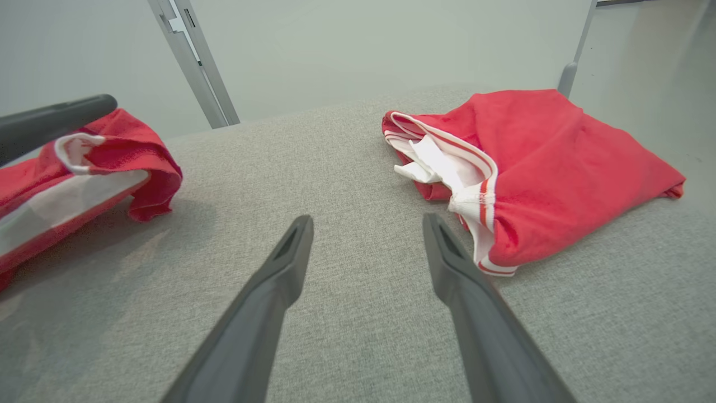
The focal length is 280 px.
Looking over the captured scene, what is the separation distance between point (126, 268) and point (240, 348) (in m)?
0.21

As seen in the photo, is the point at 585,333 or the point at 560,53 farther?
the point at 560,53

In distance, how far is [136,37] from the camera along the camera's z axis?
0.56m

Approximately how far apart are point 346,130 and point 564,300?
26.0 centimetres

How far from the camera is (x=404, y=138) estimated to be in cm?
26.6

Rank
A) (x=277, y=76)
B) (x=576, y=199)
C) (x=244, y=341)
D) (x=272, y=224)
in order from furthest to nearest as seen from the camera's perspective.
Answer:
1. (x=277, y=76)
2. (x=272, y=224)
3. (x=576, y=199)
4. (x=244, y=341)

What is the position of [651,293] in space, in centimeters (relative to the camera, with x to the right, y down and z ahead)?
(17.3, 5.4, 15.4)

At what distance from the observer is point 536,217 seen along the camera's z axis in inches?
6.14

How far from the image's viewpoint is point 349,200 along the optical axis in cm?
23.2

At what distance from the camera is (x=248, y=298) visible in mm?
71

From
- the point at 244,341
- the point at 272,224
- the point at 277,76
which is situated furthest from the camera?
the point at 277,76

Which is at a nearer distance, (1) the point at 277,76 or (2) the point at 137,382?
(2) the point at 137,382

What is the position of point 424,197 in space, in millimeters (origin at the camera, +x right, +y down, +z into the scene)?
(55, -2, 223)

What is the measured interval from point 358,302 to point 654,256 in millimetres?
194

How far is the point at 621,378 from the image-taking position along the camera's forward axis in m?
0.13

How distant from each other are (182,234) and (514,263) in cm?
24.0

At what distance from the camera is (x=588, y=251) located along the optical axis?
17.7 cm

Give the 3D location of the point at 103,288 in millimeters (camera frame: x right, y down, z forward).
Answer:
(-183, 64, 192)

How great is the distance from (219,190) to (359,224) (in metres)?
0.14

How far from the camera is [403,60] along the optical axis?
700 millimetres

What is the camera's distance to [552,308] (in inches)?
6.10

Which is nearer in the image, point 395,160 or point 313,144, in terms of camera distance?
point 395,160

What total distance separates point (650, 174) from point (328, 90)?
0.65 m
